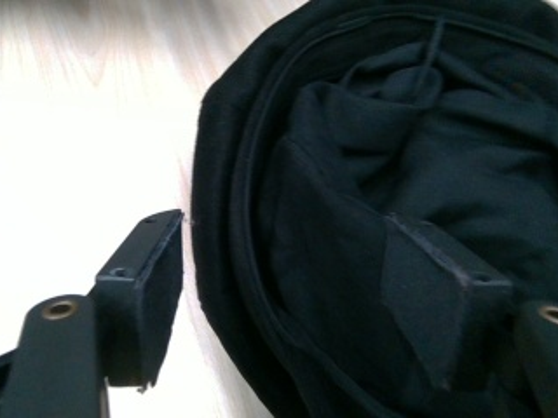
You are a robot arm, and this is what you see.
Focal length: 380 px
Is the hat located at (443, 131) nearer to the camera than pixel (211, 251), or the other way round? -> Pixel (211, 251).
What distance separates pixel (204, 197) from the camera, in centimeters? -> 16.1 cm.
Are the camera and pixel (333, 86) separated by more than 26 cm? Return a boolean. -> False
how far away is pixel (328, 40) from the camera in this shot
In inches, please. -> 7.3 in.
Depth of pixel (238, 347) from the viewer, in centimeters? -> 14.8 cm.
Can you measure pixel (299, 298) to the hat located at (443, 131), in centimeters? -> 10.3 cm.
